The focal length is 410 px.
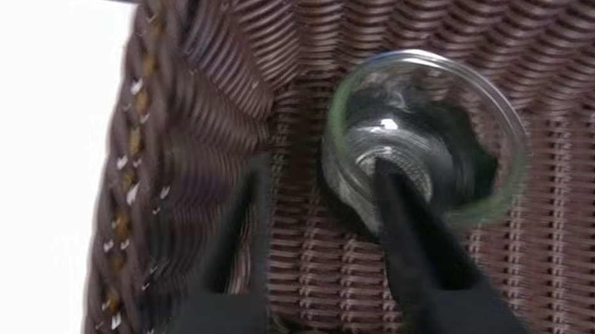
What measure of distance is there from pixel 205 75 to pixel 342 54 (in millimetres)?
82

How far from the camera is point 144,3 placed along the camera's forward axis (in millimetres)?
119

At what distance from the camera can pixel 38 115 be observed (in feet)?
0.737

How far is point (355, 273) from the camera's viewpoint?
207 mm

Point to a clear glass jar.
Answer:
[441, 123]

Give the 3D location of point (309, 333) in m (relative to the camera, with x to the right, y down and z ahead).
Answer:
(0.006, 0.082, 0.196)

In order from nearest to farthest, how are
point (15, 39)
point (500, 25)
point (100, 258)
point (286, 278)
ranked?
1. point (100, 258)
2. point (500, 25)
3. point (286, 278)
4. point (15, 39)

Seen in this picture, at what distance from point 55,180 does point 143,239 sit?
0.139 m

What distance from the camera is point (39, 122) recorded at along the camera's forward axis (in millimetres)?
224

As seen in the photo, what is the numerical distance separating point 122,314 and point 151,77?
68 mm

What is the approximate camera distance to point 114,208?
0.371ft

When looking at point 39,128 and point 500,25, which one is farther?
point 39,128

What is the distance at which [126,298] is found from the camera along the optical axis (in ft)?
0.367

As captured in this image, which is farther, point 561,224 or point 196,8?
point 561,224

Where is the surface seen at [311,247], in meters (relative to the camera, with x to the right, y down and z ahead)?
(0.007, 0.041, 0.207)

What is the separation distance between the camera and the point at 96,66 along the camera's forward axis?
0.229m

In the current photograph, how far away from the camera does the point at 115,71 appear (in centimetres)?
22.9

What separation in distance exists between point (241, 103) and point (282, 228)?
0.222ft
